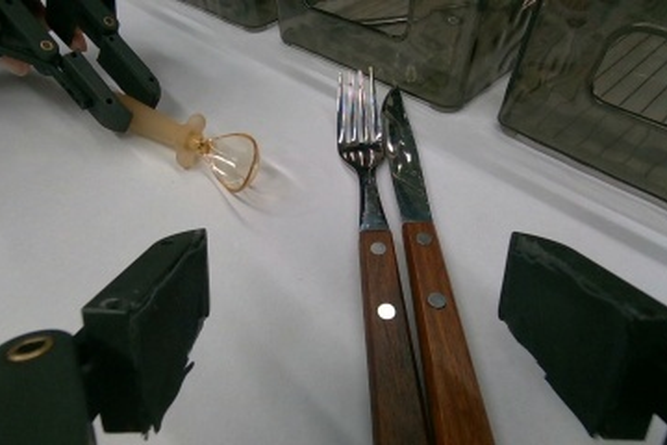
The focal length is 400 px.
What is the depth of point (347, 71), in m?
0.257
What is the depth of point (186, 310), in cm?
7.9
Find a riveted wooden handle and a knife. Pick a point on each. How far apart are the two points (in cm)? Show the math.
Riveted wooden handle: pixel (395, 394), depth: about 11.6 cm
Knife: pixel (458, 412), depth: about 11.1 cm
Gap across the image: about 1.7 cm
Depth gap = 11.6 - 11.1 = 0.5 cm
Straight-line distance = sqrt(gap across the image^2 + depth gap^2) = sqrt(1.7^2 + 0.5^2) = 1.8 cm
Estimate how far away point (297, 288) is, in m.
0.153
